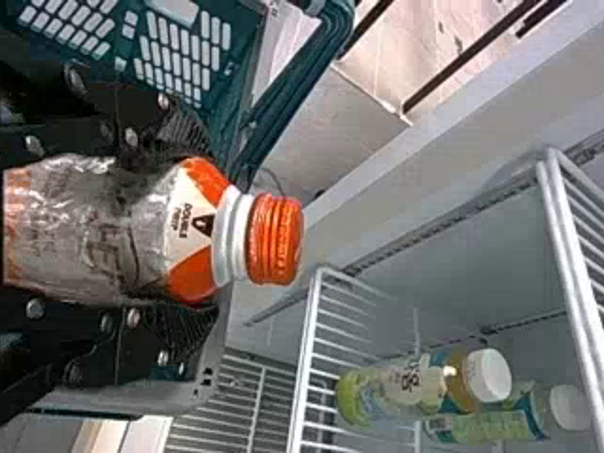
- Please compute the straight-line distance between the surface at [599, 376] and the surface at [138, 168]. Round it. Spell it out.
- Twenty-four centimetres
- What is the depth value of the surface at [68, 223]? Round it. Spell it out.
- Fifteen centimetres
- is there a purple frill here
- Nope
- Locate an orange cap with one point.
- [274, 238]
